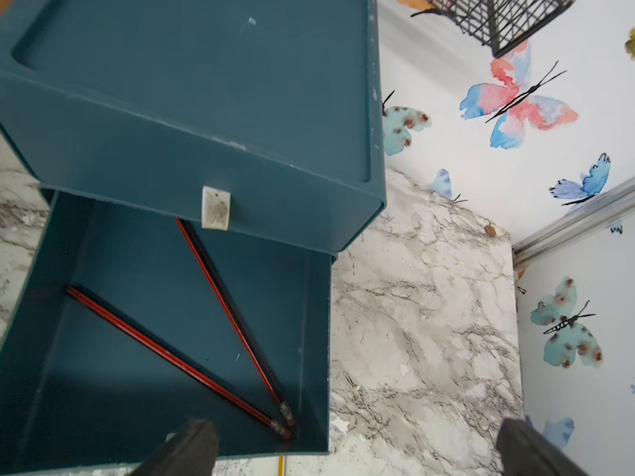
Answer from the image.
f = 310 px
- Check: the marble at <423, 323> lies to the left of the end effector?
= no
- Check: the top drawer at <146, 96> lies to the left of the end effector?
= yes
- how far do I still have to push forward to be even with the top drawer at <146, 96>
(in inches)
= 3.7
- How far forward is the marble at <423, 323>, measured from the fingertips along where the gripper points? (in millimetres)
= 303
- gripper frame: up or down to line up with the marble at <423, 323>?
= down
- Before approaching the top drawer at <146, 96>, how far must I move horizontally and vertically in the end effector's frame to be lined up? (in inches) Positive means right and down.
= (-3.7, -3.5)
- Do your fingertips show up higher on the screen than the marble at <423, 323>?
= no
